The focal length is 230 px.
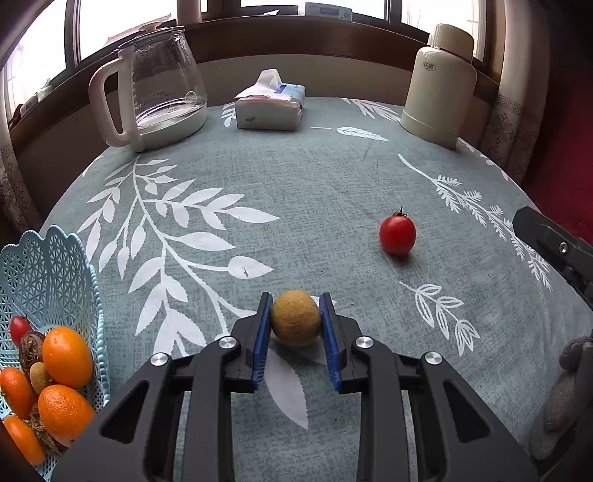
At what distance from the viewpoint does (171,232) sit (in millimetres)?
165

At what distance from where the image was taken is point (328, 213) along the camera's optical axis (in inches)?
7.30

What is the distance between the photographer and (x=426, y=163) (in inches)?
10.12

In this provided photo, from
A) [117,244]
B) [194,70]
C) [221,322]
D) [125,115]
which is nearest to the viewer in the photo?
[221,322]

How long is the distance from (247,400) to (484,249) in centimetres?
23.2

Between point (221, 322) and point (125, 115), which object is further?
point (125, 115)

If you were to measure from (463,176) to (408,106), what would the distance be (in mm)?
187

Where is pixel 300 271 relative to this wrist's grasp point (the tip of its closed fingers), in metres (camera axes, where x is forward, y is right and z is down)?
(0.019, 0.004, -0.016)

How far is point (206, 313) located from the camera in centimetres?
12.6

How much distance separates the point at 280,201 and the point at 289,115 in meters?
0.167

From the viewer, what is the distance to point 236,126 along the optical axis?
309 millimetres

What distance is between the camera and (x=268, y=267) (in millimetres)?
150

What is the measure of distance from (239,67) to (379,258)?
21.68 inches

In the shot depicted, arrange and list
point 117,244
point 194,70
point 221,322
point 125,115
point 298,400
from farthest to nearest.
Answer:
point 194,70, point 125,115, point 117,244, point 221,322, point 298,400

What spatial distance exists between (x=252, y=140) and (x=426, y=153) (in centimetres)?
24.9

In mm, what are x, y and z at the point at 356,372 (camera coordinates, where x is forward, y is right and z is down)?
(66, 21, 44)

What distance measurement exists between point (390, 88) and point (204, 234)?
0.673m

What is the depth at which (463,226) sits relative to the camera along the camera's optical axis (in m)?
0.185

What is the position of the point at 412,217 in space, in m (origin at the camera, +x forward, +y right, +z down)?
(0.190, 0.109, -0.024)

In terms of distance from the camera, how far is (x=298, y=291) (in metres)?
0.114

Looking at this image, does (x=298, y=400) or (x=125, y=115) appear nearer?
(x=298, y=400)

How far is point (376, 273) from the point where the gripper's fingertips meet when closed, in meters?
0.062

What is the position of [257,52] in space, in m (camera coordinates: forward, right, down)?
(0.405, -0.091, -0.462)

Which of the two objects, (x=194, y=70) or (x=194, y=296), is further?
(x=194, y=70)

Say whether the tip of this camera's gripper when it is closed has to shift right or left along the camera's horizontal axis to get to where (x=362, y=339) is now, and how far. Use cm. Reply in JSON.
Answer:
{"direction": "right", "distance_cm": 2.6}

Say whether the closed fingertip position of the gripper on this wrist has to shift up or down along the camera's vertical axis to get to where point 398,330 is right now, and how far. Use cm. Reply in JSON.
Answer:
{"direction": "down", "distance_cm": 1.8}

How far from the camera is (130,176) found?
0.713 feet
